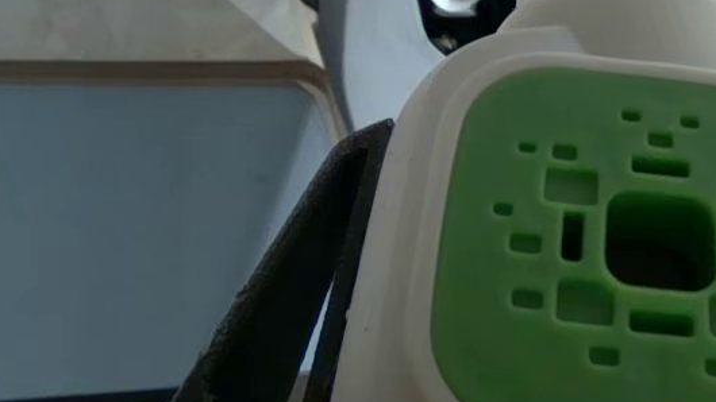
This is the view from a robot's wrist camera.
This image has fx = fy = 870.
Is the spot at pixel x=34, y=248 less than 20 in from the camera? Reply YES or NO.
NO
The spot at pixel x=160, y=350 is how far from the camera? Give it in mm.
about 1122 mm
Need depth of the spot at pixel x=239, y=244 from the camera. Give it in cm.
about 123.1 cm
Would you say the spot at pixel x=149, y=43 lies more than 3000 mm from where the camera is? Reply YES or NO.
NO
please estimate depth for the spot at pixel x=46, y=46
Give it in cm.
about 151.2 cm
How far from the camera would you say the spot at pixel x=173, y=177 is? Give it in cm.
about 132.6 cm
